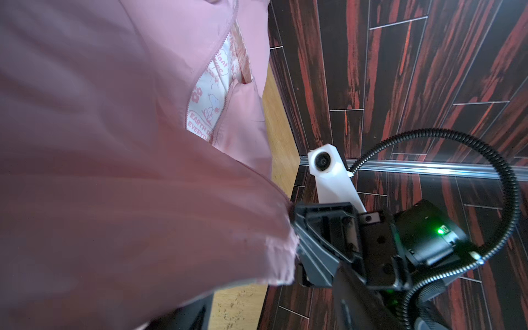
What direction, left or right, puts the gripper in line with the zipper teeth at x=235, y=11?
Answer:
left
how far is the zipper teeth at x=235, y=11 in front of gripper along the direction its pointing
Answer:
300mm
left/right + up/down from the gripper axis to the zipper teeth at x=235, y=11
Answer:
left: 53mm / up: 162mm
